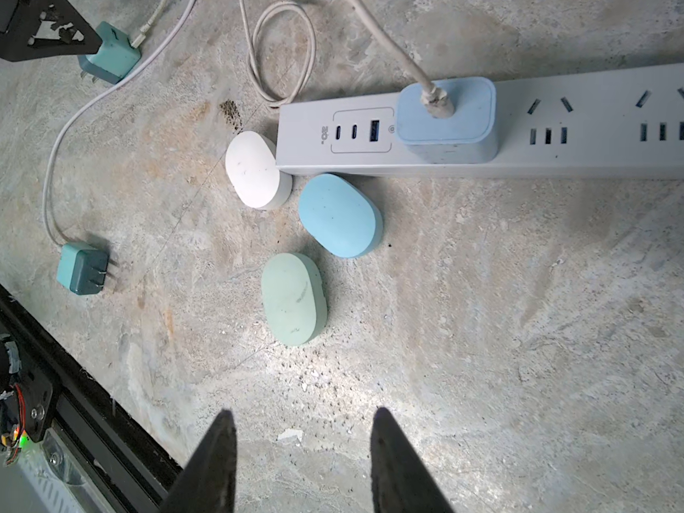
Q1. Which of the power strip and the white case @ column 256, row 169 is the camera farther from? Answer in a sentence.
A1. The white case is more distant.

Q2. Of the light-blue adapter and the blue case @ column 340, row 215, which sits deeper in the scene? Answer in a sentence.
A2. That would be the blue case.

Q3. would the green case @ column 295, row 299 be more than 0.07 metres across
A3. No

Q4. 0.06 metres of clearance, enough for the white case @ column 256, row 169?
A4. Yes

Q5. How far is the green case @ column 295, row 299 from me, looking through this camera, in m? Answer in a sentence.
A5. The depth is 0.25 metres.

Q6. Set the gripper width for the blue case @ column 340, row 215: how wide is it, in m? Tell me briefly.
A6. Roughly 0.04 metres.

